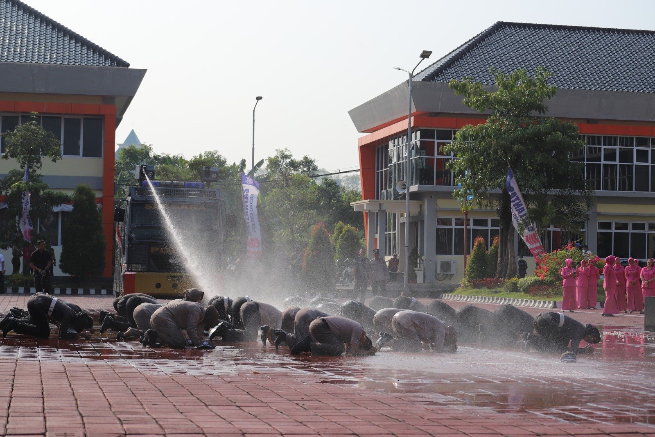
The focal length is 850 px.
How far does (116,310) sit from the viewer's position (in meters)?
15.6

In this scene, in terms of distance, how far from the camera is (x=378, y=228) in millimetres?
44562

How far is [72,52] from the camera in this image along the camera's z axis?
3750 centimetres

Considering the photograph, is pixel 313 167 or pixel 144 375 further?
pixel 313 167

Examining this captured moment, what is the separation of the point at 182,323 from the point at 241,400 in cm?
505

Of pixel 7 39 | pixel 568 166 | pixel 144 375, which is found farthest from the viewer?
pixel 7 39

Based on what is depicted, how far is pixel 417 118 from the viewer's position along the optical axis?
41.6m

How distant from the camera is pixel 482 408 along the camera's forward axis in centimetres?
684

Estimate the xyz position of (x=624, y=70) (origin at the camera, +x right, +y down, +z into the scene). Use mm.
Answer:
(15040, -7473, 43281)

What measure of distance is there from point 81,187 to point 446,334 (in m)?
23.3

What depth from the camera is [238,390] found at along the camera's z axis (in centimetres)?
757

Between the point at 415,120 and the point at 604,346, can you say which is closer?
the point at 604,346

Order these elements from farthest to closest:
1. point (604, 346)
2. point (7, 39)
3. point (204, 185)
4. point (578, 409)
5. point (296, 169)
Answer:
1. point (296, 169)
2. point (7, 39)
3. point (204, 185)
4. point (604, 346)
5. point (578, 409)

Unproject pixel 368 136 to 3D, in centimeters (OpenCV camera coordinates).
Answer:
(238, -476, 4953)

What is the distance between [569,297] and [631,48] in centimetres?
2602

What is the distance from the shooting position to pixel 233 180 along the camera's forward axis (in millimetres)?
59406

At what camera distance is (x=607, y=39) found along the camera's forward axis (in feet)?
153

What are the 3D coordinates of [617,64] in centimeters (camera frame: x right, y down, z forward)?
(1488, -789, 4384)

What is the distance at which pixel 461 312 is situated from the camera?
1466cm

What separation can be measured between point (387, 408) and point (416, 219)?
37180 mm

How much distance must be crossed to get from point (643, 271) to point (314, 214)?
2014 inches

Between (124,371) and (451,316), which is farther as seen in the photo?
(451,316)

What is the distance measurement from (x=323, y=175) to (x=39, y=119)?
33.9m
